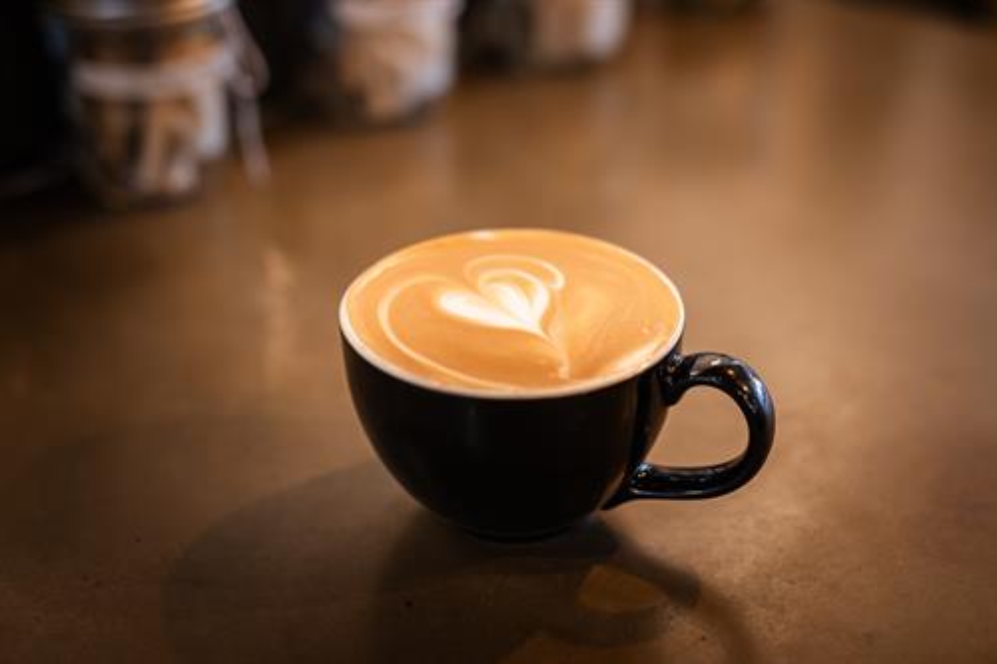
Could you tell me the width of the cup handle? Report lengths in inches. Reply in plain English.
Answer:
1.3 inches
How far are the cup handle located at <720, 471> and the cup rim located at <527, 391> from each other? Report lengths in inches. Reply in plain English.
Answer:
About 2.8 inches apart.
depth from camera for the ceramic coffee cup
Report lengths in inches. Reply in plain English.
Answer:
It's roughly 19.3 inches from the lens.
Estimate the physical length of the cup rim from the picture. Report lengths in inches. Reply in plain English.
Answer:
It's 3.7 inches long.
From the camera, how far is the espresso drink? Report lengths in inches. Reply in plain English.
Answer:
Close to 20.8 inches.
